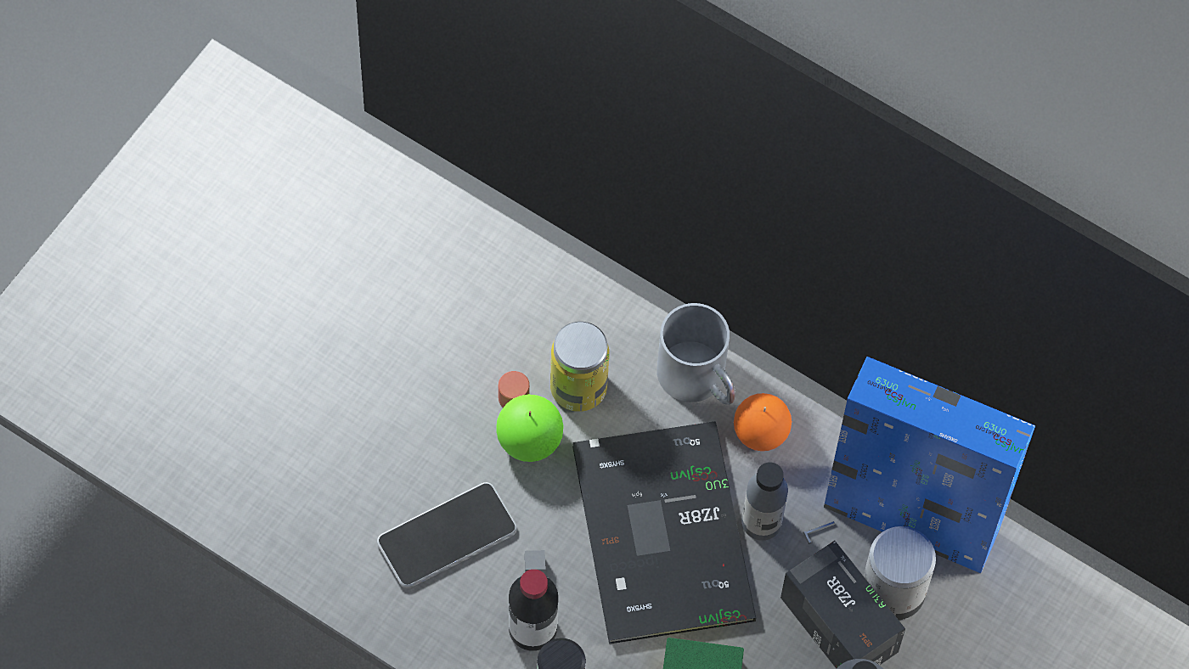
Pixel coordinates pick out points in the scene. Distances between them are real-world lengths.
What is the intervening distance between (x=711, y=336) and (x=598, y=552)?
29.6 cm

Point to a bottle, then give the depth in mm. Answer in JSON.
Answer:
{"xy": [765, 503], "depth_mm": 3845}

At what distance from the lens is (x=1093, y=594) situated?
3.918 m

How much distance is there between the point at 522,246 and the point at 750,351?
727 mm

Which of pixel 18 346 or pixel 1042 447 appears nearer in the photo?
pixel 18 346

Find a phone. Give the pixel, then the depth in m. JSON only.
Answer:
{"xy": [447, 535], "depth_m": 3.922}

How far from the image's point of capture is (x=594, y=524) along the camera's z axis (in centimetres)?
392.8

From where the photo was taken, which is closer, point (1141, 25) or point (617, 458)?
point (617, 458)

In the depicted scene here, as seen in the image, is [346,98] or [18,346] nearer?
[18,346]

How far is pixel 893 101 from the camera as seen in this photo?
4.920 m

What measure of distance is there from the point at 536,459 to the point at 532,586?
229mm

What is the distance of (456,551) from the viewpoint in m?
3.914

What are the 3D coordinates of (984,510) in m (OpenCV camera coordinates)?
(0.430, 0.194, 3.776)

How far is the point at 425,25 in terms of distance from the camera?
455.5 cm

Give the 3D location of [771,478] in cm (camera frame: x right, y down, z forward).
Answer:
(19.8, 16.1, 382.1)

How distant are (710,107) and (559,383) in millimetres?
499

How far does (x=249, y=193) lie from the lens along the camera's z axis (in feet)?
13.503

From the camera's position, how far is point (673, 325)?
13.063 feet

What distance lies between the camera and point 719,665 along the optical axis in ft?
12.559
